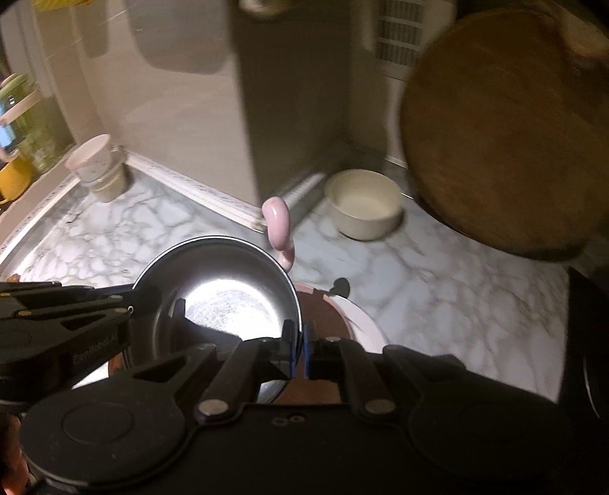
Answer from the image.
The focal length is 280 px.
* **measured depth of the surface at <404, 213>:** 17.9 in
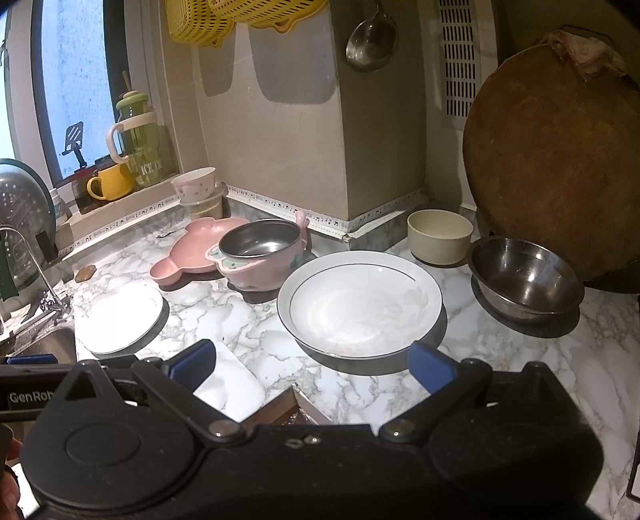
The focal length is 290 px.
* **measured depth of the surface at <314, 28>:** 11.8 in
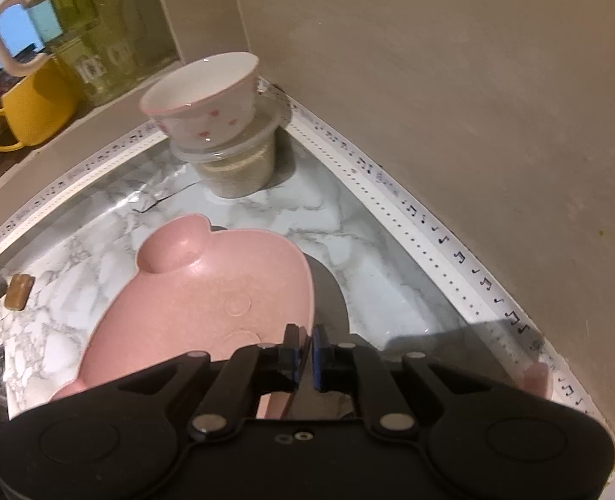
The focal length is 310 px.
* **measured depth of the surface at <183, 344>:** 7.3 in
